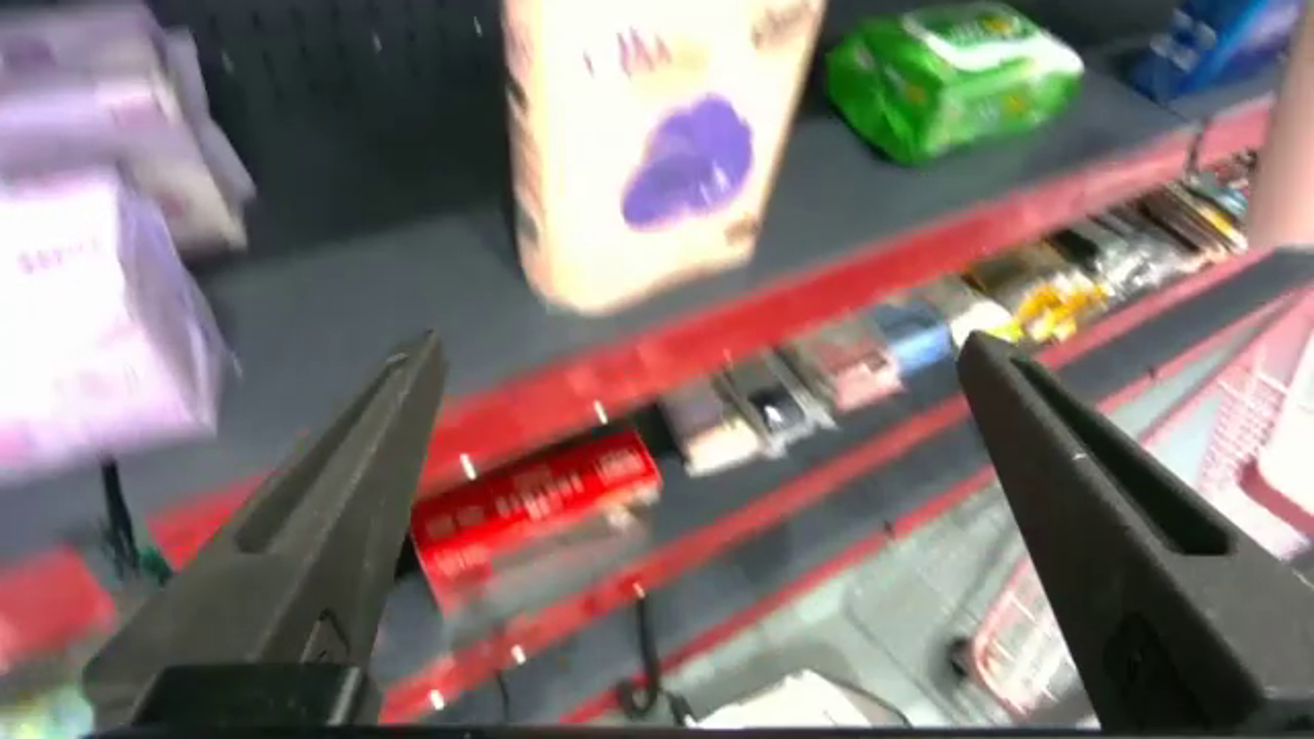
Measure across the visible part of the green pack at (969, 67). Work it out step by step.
Actual size: about 19.0 cm
Edges: (837, 107), (1059, 41)
Size in the image = sqrt((1059 - 837)^2 + (107 - 41)^2) = 232 px
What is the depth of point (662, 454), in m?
0.790
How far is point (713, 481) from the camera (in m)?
0.781
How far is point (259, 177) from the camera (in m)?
0.426
